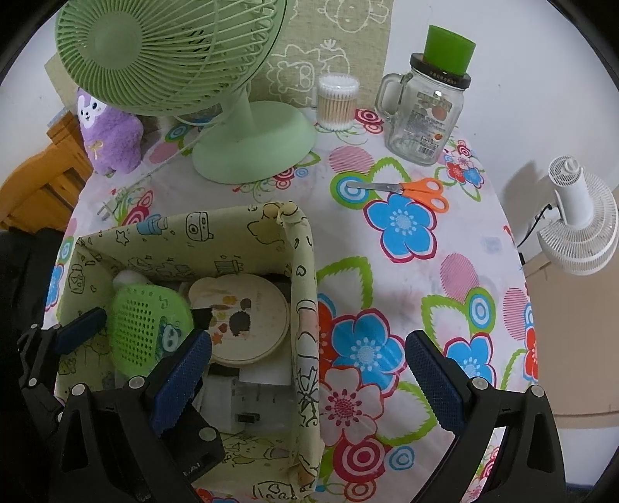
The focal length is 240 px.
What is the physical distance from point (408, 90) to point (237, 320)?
11.26 inches

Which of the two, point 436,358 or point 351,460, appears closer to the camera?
point 436,358

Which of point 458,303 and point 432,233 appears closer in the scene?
point 458,303

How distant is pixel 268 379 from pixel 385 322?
112 millimetres

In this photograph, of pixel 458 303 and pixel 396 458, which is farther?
pixel 458 303

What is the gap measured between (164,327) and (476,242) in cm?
31.5

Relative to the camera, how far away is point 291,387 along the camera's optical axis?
0.166 m

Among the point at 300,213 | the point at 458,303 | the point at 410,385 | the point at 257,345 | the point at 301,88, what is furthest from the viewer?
the point at 301,88

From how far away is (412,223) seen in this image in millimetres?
239

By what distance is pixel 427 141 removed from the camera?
23.3 centimetres

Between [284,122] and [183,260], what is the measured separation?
0.751 ft

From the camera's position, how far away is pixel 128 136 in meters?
0.246

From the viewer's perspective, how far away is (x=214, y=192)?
26.1cm

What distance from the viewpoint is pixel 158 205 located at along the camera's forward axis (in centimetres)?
25.8

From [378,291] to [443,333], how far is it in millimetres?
78

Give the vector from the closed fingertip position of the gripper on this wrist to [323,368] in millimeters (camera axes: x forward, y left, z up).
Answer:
(58, -12, -50)

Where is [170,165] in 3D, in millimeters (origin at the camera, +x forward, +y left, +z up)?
(287, 202, 147)

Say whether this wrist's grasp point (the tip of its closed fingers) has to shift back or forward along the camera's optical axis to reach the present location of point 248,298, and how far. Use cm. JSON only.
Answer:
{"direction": "forward", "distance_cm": 4.0}

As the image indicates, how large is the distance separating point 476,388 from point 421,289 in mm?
161

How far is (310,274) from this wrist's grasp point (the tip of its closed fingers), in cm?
3.5

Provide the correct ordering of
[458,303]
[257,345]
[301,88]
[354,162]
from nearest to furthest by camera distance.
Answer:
[257,345] < [458,303] < [354,162] < [301,88]

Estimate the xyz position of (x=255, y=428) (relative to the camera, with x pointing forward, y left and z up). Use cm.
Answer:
(15.2, 4.1, -12.8)

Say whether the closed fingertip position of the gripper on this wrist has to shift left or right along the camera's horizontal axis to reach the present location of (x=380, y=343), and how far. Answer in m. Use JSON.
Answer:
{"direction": "right", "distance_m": 0.062}

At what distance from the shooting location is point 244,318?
0.159 metres

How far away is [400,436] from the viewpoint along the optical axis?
159mm

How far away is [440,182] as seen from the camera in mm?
265

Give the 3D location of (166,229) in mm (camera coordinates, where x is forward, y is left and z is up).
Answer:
(129, 89, 22)
